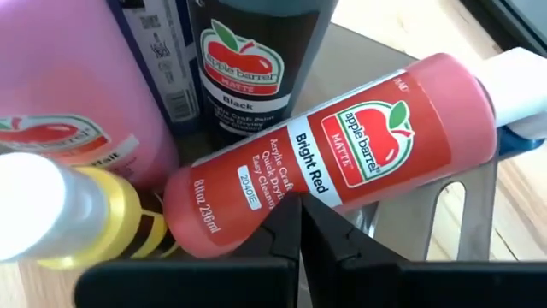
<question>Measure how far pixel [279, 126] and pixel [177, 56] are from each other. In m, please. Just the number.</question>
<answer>0.053</answer>
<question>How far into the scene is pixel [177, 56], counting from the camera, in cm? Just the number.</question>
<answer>11.8</answer>
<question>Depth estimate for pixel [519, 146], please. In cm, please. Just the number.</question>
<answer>12.6</answer>
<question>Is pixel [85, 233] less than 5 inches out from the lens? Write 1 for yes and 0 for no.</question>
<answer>1</answer>
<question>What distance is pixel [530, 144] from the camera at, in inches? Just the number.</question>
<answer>4.9</answer>
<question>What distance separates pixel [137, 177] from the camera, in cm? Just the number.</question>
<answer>12.5</answer>
